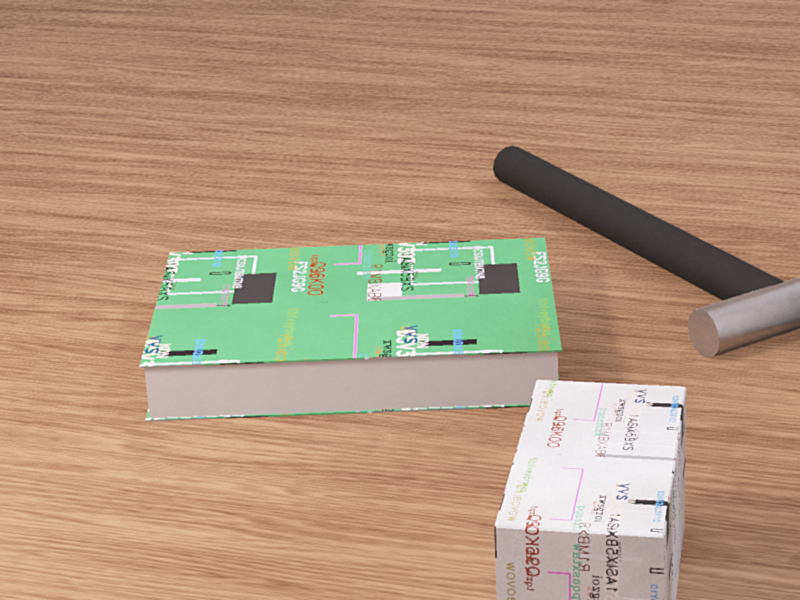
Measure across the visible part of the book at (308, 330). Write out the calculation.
Actual span ≈ 21.2 cm
Edge pixels: (147, 337), (556, 321)
Span in pixels = √((556 − 147)² + (337 − 321)²) = 409 px
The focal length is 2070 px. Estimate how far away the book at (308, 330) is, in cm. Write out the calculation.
Distance from the camera = focal length × actual span ÷ span in pixels = 2070 × 21.2 ÷ 409 = 107.3 cm
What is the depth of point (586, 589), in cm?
80.9
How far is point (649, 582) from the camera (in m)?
0.802
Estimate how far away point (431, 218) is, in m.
1.289
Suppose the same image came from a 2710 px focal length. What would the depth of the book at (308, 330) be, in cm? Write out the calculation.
Distance from the camera = focal length × actual span ÷ span in pixels = 2710 × 21.2 ÷ 409 = 140.5 cm
